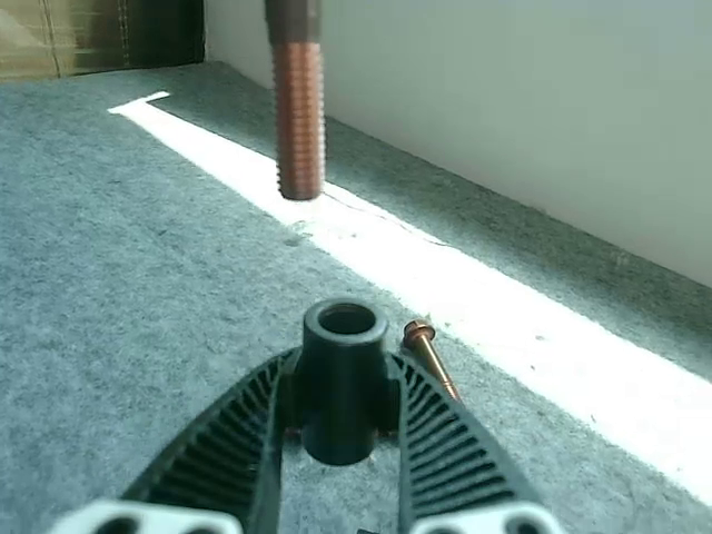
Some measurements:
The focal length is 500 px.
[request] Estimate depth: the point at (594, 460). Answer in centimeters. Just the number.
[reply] 26.0
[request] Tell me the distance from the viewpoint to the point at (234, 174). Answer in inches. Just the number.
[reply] 18.1
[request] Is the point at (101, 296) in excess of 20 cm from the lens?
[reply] yes
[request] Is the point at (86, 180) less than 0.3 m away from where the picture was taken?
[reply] no
